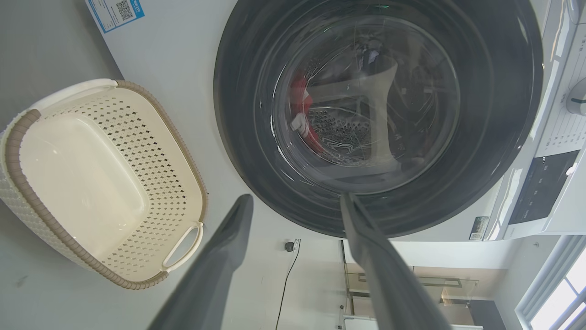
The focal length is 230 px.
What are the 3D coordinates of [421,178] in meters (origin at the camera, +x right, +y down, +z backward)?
(0.208, 0.030, -0.359)

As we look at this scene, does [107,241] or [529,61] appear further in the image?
[107,241]

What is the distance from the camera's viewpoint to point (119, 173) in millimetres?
394

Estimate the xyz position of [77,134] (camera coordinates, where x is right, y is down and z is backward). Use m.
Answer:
(-0.344, -0.042, -0.341)

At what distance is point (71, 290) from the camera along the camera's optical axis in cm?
32.8

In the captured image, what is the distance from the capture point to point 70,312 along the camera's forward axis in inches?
12.67

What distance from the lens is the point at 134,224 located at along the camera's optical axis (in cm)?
39.3

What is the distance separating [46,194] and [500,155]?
0.639 metres

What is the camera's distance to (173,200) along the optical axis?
404 mm

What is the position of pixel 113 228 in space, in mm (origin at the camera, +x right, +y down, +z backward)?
(-316, 120, -382)

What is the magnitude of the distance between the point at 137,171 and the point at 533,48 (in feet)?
1.924

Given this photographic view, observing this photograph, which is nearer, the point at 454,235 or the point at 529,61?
the point at 529,61

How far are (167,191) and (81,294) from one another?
20.6 centimetres

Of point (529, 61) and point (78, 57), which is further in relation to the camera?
point (78, 57)

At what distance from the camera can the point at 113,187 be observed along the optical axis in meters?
0.396

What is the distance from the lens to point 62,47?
1.098 feet

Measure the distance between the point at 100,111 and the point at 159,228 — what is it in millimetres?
210

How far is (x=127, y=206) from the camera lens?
0.407 m

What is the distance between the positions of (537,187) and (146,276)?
588 mm

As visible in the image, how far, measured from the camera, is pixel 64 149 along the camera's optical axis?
333 mm

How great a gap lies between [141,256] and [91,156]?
19.0 cm
